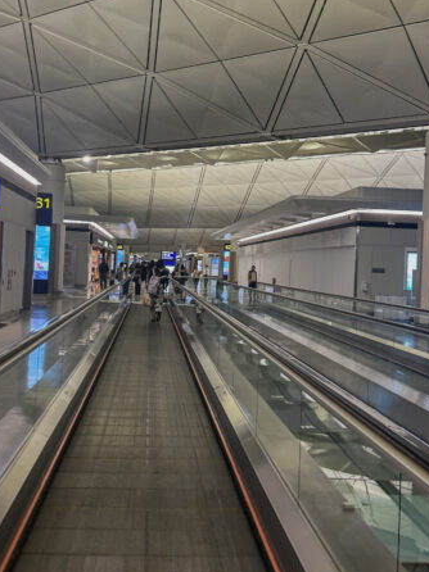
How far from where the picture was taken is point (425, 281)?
19704 millimetres

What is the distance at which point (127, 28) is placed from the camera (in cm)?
1964

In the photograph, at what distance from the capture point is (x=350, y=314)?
14142 mm

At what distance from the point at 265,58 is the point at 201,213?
45928 millimetres

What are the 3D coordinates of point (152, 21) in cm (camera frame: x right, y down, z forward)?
(-190, -809, 1908)

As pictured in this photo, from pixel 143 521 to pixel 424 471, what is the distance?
3081mm

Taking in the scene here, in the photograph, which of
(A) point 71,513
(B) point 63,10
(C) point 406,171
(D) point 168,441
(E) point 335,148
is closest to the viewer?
(A) point 71,513

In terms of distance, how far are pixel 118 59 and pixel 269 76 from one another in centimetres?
516

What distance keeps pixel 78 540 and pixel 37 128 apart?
24.8m

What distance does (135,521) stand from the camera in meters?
5.42

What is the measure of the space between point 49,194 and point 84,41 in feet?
27.0

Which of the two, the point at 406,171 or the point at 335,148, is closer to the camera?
the point at 335,148

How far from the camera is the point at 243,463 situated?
6.47 m

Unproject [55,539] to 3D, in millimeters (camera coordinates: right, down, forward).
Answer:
(-1254, 2002, 5040)

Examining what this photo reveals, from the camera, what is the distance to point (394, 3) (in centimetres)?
1632

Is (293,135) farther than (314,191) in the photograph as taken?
No

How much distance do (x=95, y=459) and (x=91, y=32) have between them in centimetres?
1667

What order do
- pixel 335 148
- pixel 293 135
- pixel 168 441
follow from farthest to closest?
pixel 335 148 → pixel 293 135 → pixel 168 441

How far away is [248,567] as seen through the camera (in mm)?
4650

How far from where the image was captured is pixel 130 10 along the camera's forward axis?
738 inches

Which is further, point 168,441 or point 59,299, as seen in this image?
point 59,299

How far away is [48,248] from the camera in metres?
30.8

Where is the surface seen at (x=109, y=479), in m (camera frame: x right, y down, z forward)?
(-1.07, 1.97, 6.50)
